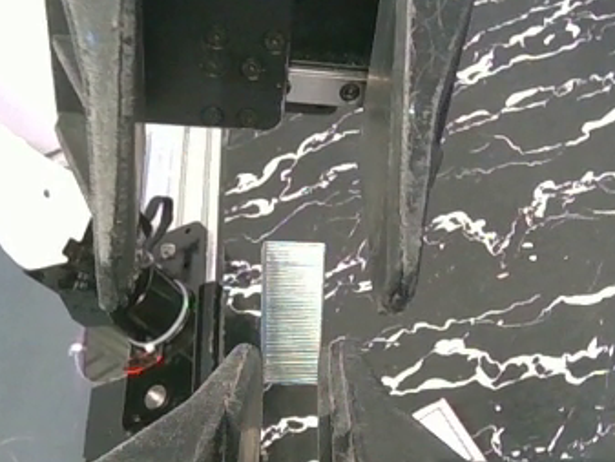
**Question:** Quick one: depth of the staple strip located at x=292, y=287?
A: 9.0 centimetres
B: 14.8 centimetres
**Answer:** B

**Question:** Give an estimate of the distance between the staple strip located at x=292, y=287 and the point at x=451, y=154.
A: 46.2 centimetres
B: 12.1 centimetres
C: 6.2 centimetres
D: 23.7 centimetres
**Answer:** A

**Question:** Camera distance of the point at x=296, y=422?
A: 79.5 centimetres
B: 51.2 centimetres
**Answer:** B

**Question:** What depth does the camera see the point at x=451, y=154 at?
A: 58.8 centimetres
B: 27.6 centimetres
C: 266.8 centimetres
D: 125.2 centimetres
**Answer:** A

**Question:** How far is the point at x=72, y=324 from where the picture was taken?
A: 32.3 centimetres
B: 69.6 centimetres
**Answer:** B

